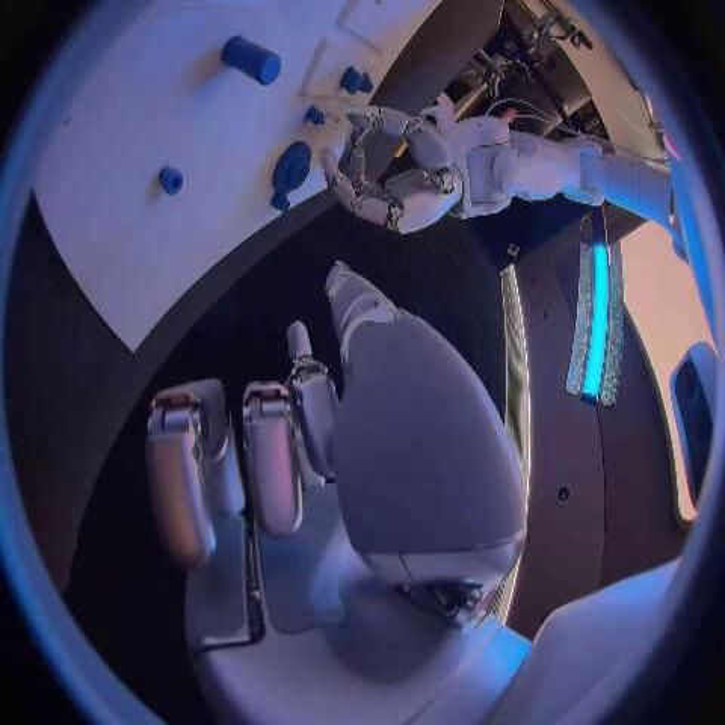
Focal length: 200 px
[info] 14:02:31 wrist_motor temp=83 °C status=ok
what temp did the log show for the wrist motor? the log showed the wrist motor at 83 °c.
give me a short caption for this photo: robot hands beside a white table
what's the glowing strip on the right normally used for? giving off light
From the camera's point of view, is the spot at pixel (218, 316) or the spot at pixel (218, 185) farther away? the spot at pixel (218, 316)
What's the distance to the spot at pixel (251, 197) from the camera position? 0.19 m
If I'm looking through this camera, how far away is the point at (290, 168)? 0.20 m
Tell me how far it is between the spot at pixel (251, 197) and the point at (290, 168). 0.06 m
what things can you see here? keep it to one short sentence there are two robot hands, a white tabletop with some small blue pieces on it, and a glowing light strip.
